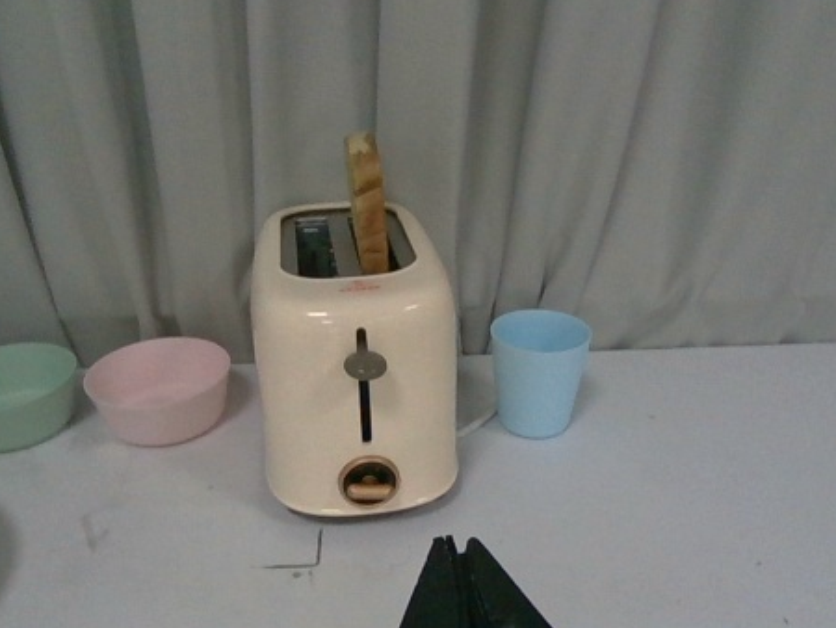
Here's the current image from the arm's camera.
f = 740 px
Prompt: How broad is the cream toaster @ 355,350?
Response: 12.5 cm

